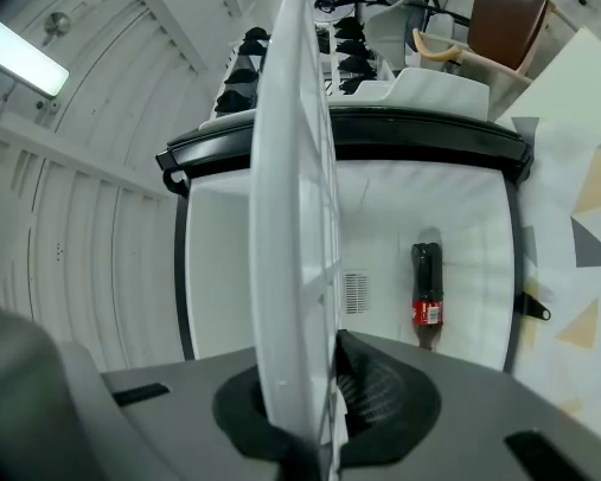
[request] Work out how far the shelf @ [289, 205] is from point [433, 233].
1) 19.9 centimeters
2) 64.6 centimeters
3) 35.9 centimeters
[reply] 3
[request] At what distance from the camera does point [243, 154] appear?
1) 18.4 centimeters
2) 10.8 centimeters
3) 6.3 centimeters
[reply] 1
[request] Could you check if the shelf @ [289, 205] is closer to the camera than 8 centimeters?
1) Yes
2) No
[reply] 1
